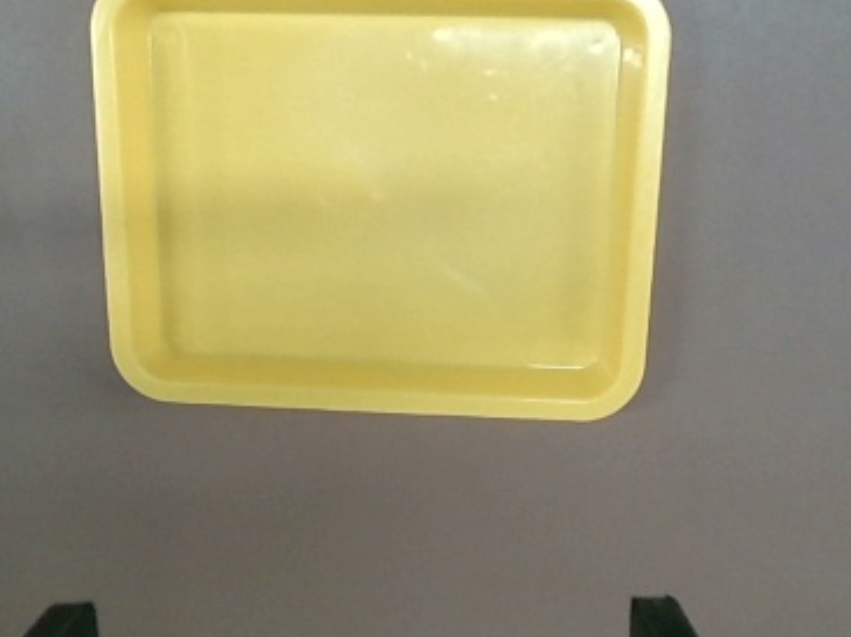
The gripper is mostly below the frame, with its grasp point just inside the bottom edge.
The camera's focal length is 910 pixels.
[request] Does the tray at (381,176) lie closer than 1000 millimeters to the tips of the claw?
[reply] yes
